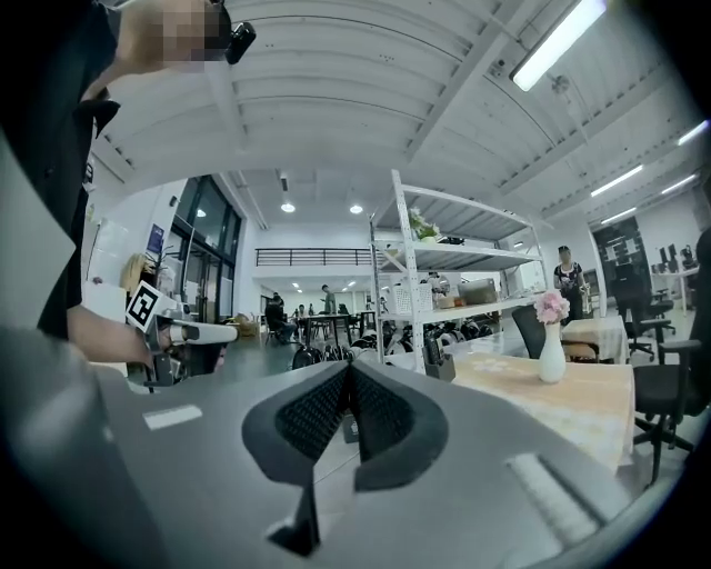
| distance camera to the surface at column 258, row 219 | 6.09 m |
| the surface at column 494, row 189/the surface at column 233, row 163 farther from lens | the surface at column 494, row 189 |
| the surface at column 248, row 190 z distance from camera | 4.56 m |
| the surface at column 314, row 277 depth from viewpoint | 6.28 m |
